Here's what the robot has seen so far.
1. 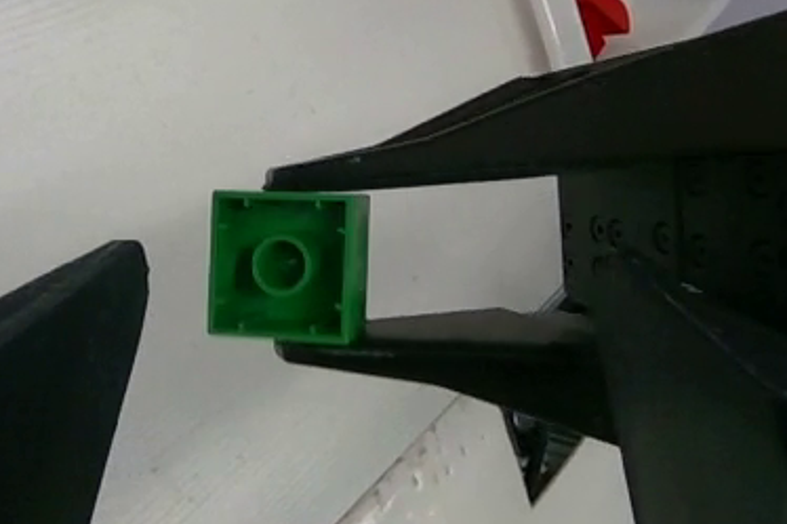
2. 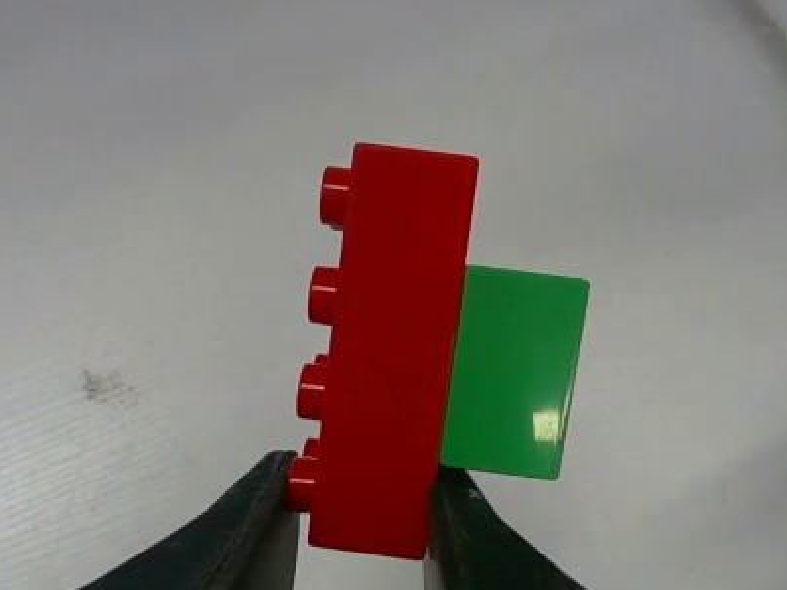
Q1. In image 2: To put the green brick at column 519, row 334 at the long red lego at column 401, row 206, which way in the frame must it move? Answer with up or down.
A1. up

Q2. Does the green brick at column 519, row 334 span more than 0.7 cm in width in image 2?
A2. yes

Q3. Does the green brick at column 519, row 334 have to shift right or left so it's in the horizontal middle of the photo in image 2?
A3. left

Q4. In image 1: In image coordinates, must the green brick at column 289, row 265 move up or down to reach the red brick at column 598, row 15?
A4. up

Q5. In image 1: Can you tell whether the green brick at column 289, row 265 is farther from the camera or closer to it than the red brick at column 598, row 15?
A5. closer

